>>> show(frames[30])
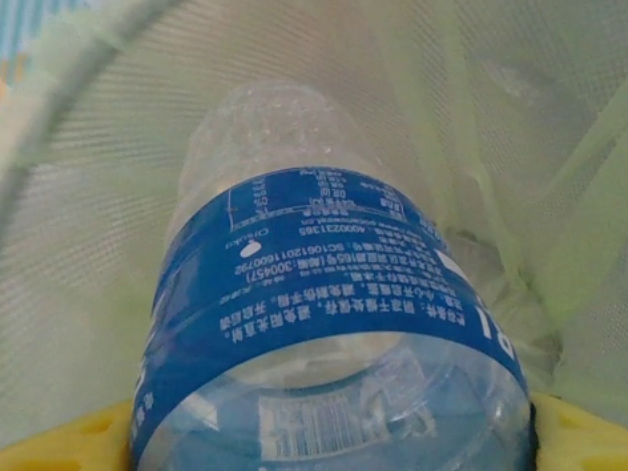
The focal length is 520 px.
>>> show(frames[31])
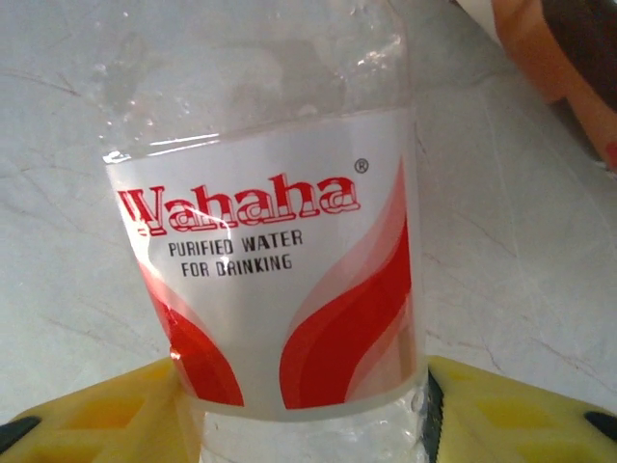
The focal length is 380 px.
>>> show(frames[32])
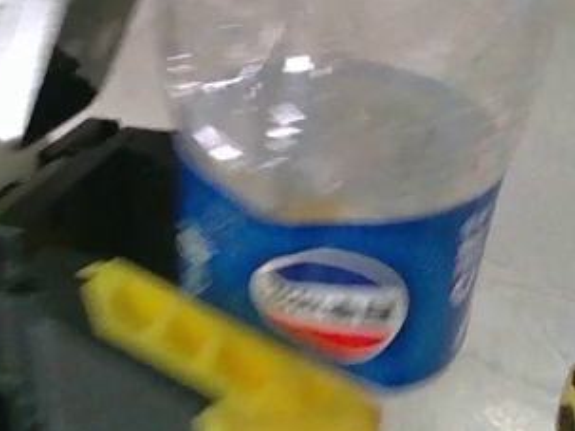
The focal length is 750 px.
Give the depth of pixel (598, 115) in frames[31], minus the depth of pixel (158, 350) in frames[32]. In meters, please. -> -0.066
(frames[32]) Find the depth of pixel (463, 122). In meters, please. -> 0.123
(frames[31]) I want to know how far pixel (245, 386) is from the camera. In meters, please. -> 0.071
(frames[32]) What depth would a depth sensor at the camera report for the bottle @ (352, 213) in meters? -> 0.125
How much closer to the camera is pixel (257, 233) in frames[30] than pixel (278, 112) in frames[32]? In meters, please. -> 0.045
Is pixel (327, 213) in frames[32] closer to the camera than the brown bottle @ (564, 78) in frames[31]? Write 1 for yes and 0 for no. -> 0
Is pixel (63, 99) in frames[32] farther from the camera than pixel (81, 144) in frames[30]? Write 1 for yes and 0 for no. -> 0
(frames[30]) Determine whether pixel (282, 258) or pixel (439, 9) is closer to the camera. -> pixel (282, 258)
